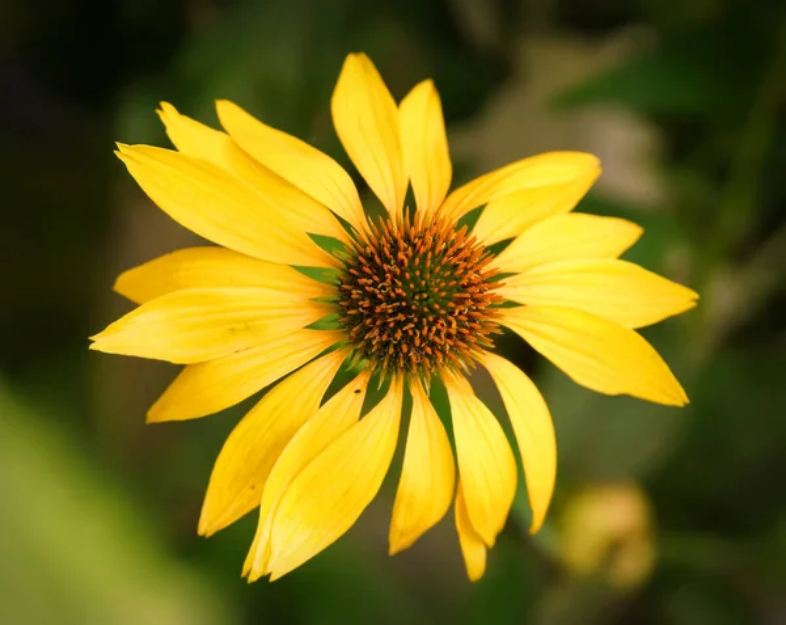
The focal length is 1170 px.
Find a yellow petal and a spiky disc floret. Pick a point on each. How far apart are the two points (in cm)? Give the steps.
Yellow petal: pixel (206, 322), depth: about 19.3 cm
Spiky disc floret: pixel (417, 296), depth: about 21.5 cm
Gap in the image plane: about 3.6 cm
Depth gap = 21.5 - 19.3 = 2.2 cm
Straight-line distance = sqrt(gap in the image plane^2 + depth gap^2) = sqrt(3.6^2 + 2.2^2) = 4.2 cm
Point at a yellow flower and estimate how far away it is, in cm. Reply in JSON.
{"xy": [380, 316], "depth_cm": 21.2}
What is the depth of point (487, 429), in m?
0.208
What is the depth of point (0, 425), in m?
0.215
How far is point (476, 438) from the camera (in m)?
0.207
